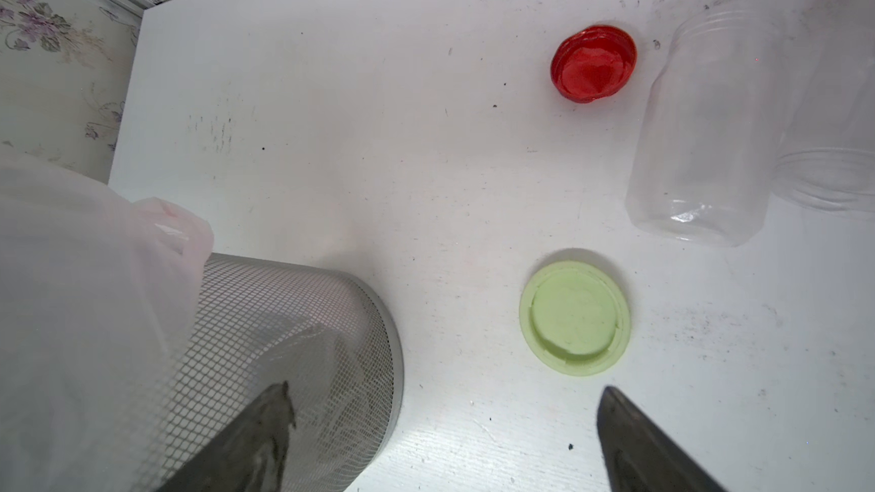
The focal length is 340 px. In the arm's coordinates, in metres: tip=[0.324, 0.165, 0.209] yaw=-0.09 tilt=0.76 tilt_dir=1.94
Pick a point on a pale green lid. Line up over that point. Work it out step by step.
Pale green lid: pixel (574, 318)
Going straight down, the gripper lands at: (537, 330)
Error right in the picture ≈ 0.028 m
Error up in the picture ≈ 0.010 m
Picture right, in the arm's axes = (cos(yaw), sin(yaw)) = (cos(-0.09), sin(-0.09)) = (0.996, -0.090)
Picture up, in the arm's axes = (-sin(yaw), cos(yaw)) = (0.090, 0.996)
Move = error right × picture right + error up × picture up = 0.028 × (0.996, -0.090) + 0.010 × (0.090, 0.996) = (0.029, 0.007) m
New position = tip + move = (0.324, 0.165) + (0.029, 0.007) = (0.353, 0.172) m
Distance to move = √(0.029² + 0.007²) = 0.030 m
Already lined up (within 0.02 m)? 0.030 ≥ 0.02, so no
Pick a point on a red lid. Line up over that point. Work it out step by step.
Red lid: pixel (594, 63)
Going straight down, the gripper lands at: (537, 330)
Error right in the picture ≈ 0.058 m
Error up in the picture ≈ 0.207 m
Picture right, in the arm's axes = (cos(yaw), sin(yaw)) = (cos(-0.09), sin(-0.09)) = (0.996, -0.090)
Picture up, in the arm's axes = (-sin(yaw), cos(yaw)) = (0.090, 0.996)
Move = error right × picture right + error up × picture up = 0.058 × (0.996, -0.090) + 0.207 × (0.090, 0.996) = (0.076, 0.201) m
New position = tip + move = (0.324, 0.165) + (0.076, 0.201) = (0.400, 0.366) m
Distance to move = √(0.076² + 0.201²) = 0.215 m
Already lined up (within 0.02 m)? 0.215 ≥ 0.02, so no
